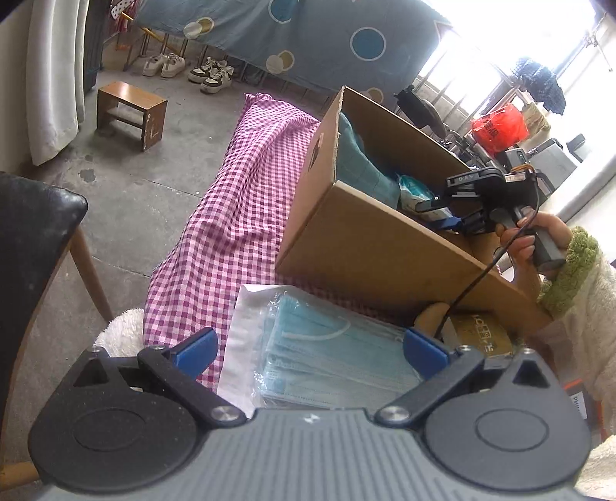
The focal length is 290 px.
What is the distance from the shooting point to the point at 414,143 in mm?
425

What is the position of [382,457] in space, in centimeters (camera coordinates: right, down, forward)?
(1.4, 3.7, 4.4)

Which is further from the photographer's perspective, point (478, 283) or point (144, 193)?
point (144, 193)

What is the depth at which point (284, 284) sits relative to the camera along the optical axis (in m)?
0.27

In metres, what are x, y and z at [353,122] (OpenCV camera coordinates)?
(0.069, -0.220, 0.413)

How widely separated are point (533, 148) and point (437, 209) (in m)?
1.69

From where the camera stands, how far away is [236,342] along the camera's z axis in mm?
217

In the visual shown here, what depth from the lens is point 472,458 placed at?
0.04 m

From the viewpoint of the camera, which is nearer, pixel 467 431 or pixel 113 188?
pixel 467 431

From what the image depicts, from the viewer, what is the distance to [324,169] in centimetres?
23.3

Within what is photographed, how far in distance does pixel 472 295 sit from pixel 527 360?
0.704 ft

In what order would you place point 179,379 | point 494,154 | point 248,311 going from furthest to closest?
point 494,154
point 248,311
point 179,379

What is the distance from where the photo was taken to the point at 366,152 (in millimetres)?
449

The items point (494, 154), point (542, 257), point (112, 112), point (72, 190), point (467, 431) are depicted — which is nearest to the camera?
point (467, 431)

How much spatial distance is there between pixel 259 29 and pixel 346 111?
1395 millimetres

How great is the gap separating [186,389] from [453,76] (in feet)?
6.73

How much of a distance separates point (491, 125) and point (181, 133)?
4.923ft

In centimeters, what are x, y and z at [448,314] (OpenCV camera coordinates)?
(14.0, 5.3, 26.3)

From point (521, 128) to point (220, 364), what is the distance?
1.69 meters

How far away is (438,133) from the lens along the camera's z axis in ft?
4.12

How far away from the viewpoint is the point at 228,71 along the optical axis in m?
1.33

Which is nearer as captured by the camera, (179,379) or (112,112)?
(179,379)

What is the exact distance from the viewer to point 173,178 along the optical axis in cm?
89.2
